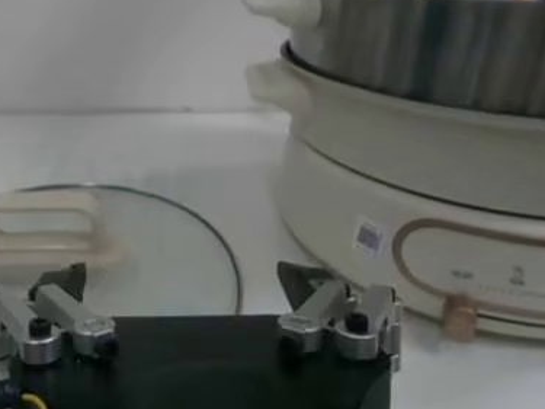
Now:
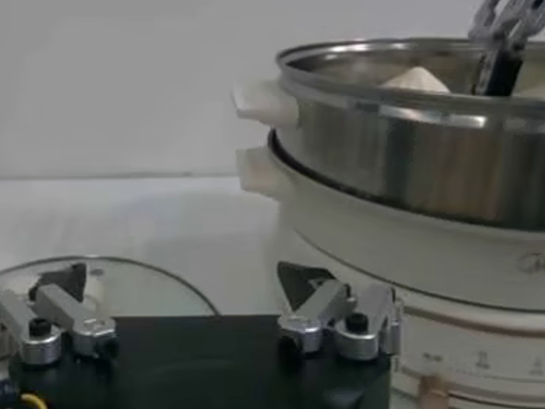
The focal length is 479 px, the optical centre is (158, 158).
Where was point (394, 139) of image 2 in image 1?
[430, 22]
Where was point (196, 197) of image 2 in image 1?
[198, 130]
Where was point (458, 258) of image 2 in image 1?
[498, 160]
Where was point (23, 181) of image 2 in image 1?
[15, 114]
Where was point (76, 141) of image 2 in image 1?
[70, 72]
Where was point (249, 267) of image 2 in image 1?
[254, 195]
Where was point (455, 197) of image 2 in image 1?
[502, 86]
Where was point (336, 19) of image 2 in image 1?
out of view
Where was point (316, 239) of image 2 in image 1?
[332, 152]
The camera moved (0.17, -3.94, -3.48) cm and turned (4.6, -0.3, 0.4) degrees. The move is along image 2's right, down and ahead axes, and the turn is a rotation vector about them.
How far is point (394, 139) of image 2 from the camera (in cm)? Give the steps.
Same point in image 1: (430, 22)
Lens distortion: small
Without the rotation = (430, 22) rotated by (-4.6, 0.3, -0.4) degrees = (427, 61)
Parallax in y = 61 - 139 = -78 px
Pixels from centre = 61 - 158 = -97 px
Depth = (focal length · move down - pixels from centre · move ahead) / parallax = (479 · (-3.94) - (-97) · (-3.48)) / (-78) = (-1887.26 - 337.56) / (-78) = -2224.82 / (-78) = 28.5 cm
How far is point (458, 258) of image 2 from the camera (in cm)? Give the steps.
Same point in image 1: (498, 160)
Lens distortion: small
Without the rotation = (498, 160) rotated by (-4.6, 0.3, -0.4) degrees = (503, 196)
Parallax in y = 196 - 258 = -62 px
Pixels from centre = 196 - 158 = 38 px
Depth = (focal length · move down - pixels from centre · move ahead) / parallax = (479 · (-3.94) - 38 · (-3.48)) / (-62) = (-1887.26 - (-132.24)) / (-62) = -1755.02 / (-62) = 28.3 cm
